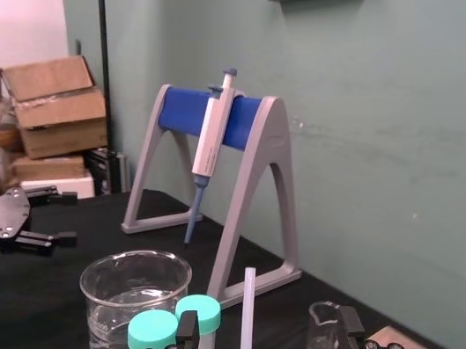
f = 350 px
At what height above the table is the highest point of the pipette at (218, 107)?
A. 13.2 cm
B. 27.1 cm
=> B. 27.1 cm
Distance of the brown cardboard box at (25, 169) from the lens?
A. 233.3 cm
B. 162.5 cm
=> B. 162.5 cm
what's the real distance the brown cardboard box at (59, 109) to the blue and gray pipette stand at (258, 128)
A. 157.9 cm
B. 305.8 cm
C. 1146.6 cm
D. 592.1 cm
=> A. 157.9 cm
